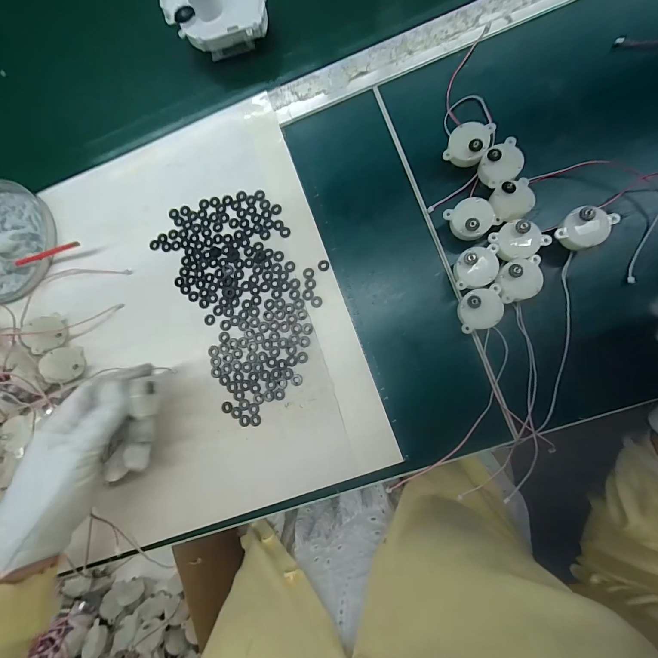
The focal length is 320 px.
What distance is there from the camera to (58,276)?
0.329 metres

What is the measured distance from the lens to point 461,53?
29.6 cm

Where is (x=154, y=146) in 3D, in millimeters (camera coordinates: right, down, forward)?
(-182, -191, 332)

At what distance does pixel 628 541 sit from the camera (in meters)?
0.259

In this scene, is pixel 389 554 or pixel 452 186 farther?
pixel 452 186

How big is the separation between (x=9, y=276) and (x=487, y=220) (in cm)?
48.0

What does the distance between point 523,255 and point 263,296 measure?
22.4cm

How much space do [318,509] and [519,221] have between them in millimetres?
321

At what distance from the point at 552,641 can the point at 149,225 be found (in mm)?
433

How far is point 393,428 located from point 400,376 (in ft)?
0.150

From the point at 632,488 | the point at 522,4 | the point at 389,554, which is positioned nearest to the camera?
the point at 389,554

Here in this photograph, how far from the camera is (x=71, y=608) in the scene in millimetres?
411

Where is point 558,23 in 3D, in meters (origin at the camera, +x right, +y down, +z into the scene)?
(0.205, -0.273, 0.285)

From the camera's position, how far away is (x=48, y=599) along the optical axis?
0.780 ft

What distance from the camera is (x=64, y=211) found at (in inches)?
13.44

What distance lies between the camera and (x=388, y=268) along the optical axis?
291mm

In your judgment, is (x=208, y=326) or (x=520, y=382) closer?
(x=520, y=382)

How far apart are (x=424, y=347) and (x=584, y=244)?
0.472ft

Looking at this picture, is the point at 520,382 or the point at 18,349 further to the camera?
the point at 18,349

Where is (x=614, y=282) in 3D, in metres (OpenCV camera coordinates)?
(0.234, -0.038, 0.261)

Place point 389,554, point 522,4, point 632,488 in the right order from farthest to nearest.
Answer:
point 522,4, point 632,488, point 389,554

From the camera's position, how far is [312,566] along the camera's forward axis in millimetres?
242

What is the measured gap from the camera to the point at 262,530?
31.6 centimetres
